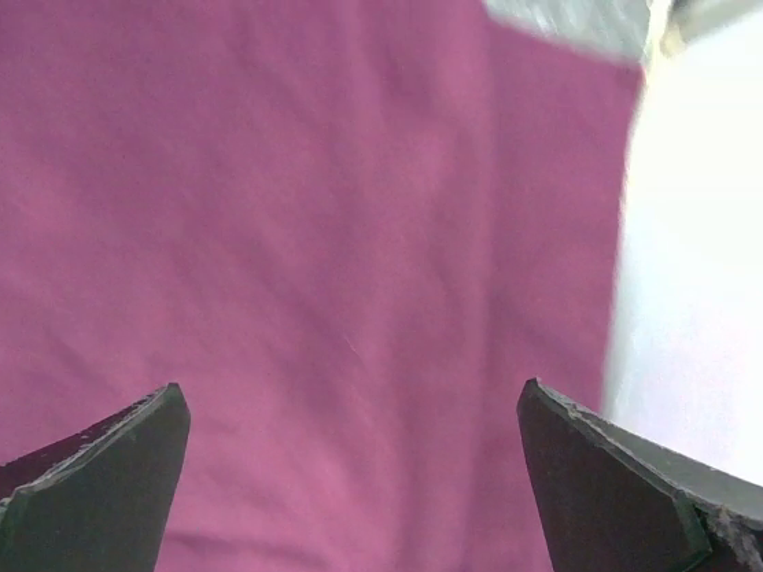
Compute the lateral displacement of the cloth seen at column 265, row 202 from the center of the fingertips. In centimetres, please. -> Left: 4.1 centimetres
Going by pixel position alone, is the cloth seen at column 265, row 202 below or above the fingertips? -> Above
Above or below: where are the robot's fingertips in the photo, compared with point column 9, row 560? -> Above
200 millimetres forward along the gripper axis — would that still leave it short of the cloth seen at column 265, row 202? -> No
